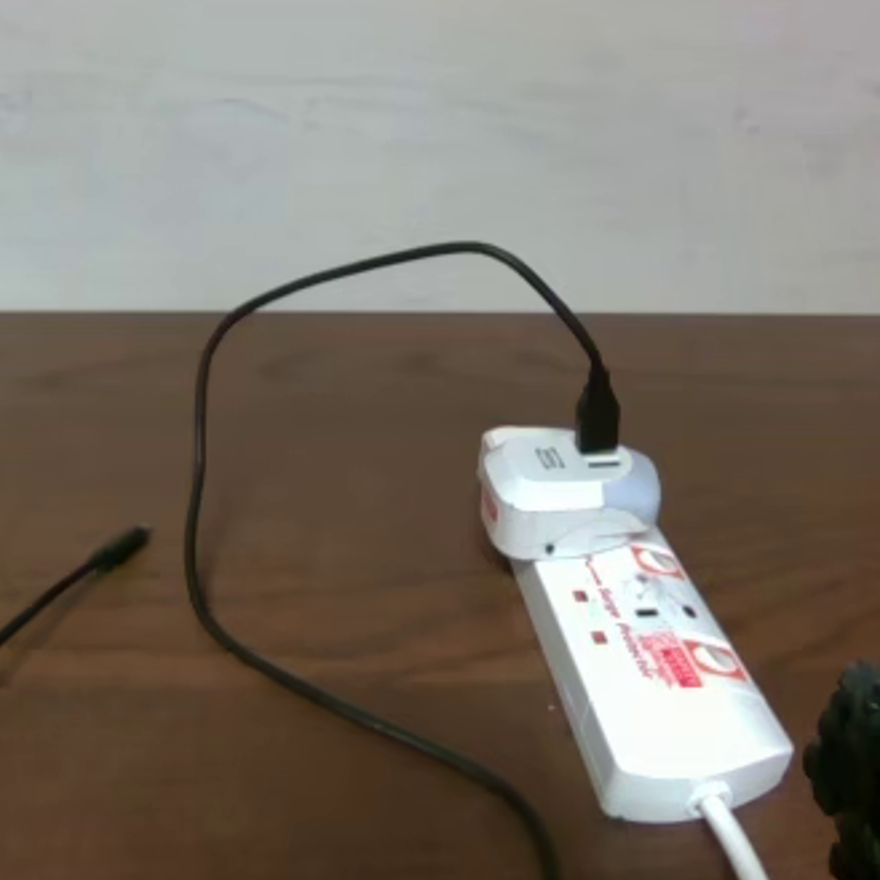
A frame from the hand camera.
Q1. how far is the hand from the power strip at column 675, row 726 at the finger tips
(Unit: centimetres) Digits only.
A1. 21.1

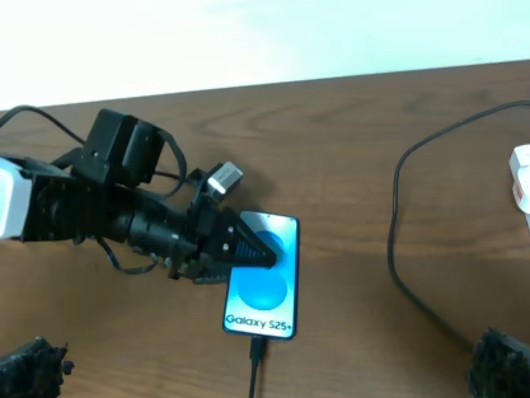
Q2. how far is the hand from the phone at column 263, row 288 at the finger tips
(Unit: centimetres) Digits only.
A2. 36.2

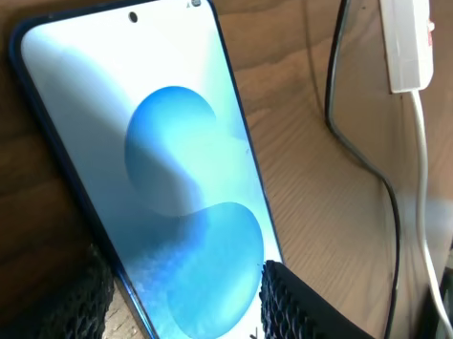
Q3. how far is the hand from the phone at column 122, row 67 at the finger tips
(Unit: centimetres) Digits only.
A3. 6.5

